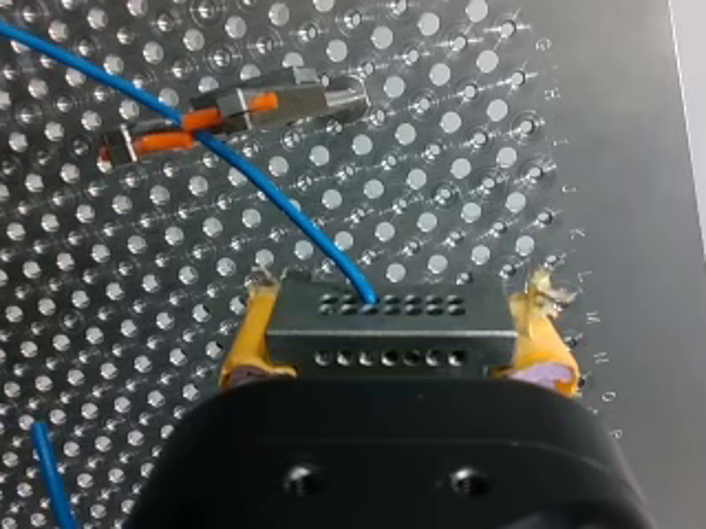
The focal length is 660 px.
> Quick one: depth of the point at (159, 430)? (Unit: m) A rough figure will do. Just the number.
0.36
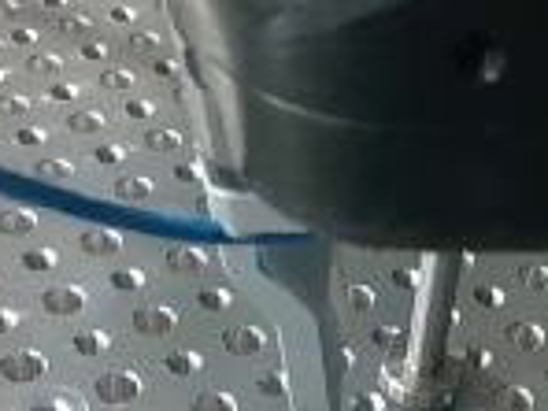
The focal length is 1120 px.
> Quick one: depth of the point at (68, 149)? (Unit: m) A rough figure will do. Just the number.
0.29
